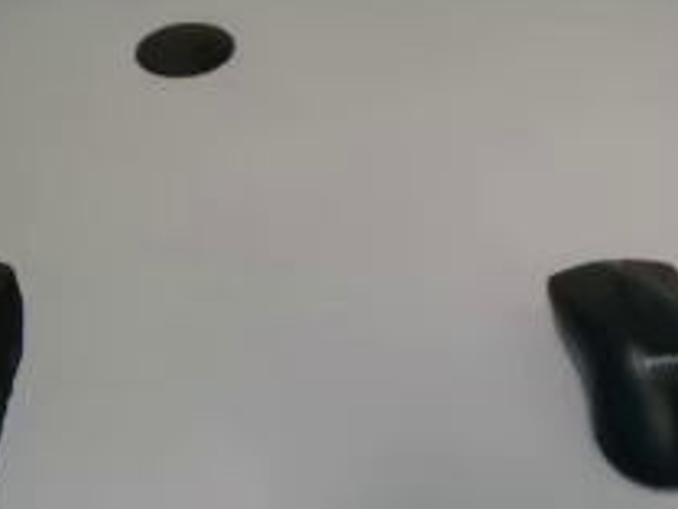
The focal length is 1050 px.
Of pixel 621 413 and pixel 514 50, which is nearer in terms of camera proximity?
pixel 621 413

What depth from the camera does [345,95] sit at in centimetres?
59.6

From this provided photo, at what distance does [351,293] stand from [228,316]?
0.187ft

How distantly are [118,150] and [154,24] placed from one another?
0.13m

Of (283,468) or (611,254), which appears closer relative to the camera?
(283,468)

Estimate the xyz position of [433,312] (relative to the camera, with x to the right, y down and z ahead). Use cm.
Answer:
(4.2, 2.7, 47.0)

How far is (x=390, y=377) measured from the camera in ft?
1.45

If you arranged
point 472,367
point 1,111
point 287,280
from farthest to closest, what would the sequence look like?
1. point 1,111
2. point 287,280
3. point 472,367

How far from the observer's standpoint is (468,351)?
17.84 inches

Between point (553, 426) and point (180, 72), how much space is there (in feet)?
1.04

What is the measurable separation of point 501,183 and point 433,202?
1.50 inches

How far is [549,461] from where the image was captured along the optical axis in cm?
40.9

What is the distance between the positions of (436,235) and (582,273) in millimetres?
82

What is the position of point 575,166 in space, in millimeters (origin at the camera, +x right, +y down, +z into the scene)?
(122, -44, 544)

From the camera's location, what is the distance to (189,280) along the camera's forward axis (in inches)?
19.22

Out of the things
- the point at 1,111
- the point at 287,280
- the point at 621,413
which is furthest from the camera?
the point at 1,111

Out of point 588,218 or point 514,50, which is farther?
point 514,50

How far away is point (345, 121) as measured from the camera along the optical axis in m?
0.58

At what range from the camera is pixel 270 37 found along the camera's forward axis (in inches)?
25.27

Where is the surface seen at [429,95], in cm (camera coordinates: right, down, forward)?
(5.1, -8.8, 59.4)

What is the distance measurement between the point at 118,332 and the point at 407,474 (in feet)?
0.49

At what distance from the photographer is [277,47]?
2.085ft

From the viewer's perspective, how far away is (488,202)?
526 mm
